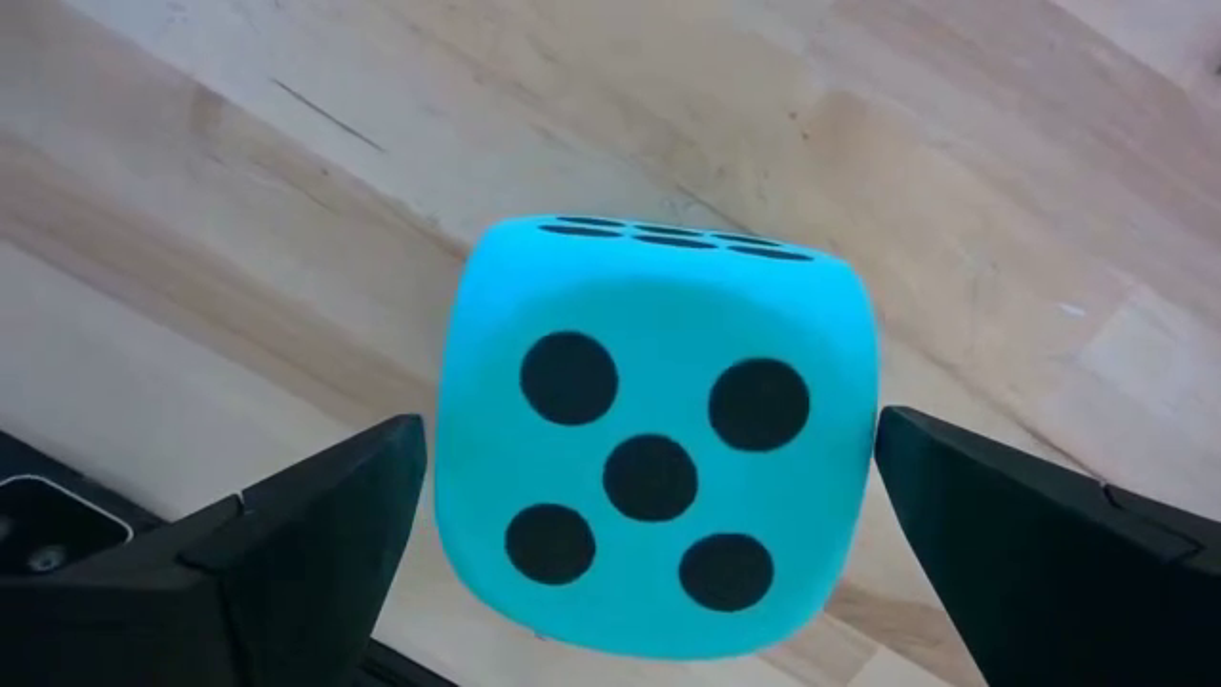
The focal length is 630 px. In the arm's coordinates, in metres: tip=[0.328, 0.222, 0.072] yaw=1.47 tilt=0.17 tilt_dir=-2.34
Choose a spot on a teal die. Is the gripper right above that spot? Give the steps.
Teal die: at (649, 439)
Where the gripper would land: (669, 446)
Offset right in the image ≈ -0.003 m
Offset up in the image ≈ 0.002 m
Image right, in the arm's axes = (cos(yaw), sin(yaw)) = (cos(1.47), sin(1.47)) = (0.101, 0.995)
Image up, in the arm's axes = (-sin(yaw), cos(yaw)) = (-0.995, 0.101)
Move = offset right · image right + offset up · image up = -0.003 · (0.101, 0.995) + 0.002 · (-0.995, 0.101) = (-0.002, -0.003) m
Goal = tip + move = (0.328, 0.222) + (-0.002, -0.003) = (0.326, 0.219) m
Length of the move = √((-0.002)² + (-0.003)²) = 0.004 m
Lined up (within 0.02 m)? 0.004 < 0.02, so yes
